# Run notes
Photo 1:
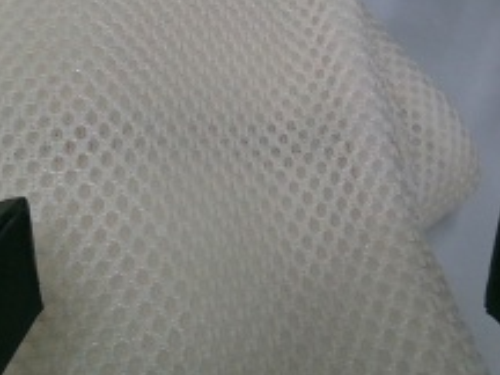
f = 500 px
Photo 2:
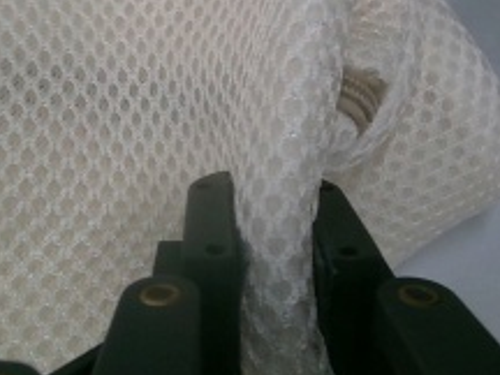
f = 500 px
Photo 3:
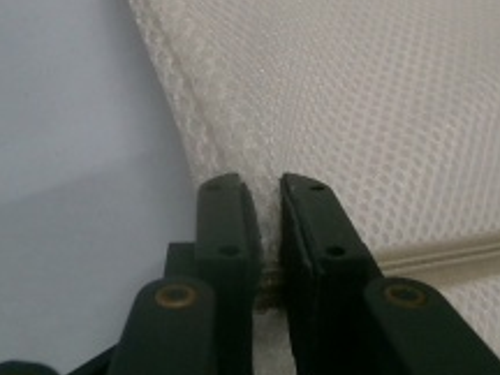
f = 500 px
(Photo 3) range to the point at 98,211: 14.1 centimeters
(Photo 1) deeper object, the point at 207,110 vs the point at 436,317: the point at 207,110
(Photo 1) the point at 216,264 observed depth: 13.5 centimeters
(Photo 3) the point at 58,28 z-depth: 15.1 centimeters
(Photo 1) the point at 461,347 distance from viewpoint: 12.4 centimeters
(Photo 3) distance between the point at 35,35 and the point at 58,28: 0.8 centimeters
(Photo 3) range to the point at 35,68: 14.5 centimeters
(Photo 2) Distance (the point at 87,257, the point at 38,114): 4.2 centimeters
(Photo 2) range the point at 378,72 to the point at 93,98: 7.7 centimeters
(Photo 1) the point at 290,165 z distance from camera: 13.9 centimeters
